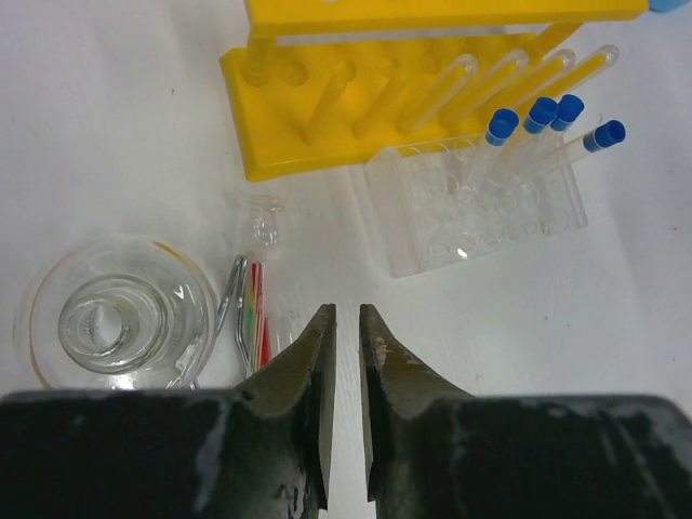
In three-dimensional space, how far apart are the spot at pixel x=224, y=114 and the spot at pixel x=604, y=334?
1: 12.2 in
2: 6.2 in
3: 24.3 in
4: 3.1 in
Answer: 1
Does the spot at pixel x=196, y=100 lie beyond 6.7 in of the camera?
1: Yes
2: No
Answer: 1
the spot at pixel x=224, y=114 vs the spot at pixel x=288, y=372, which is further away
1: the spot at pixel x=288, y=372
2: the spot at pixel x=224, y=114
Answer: 2
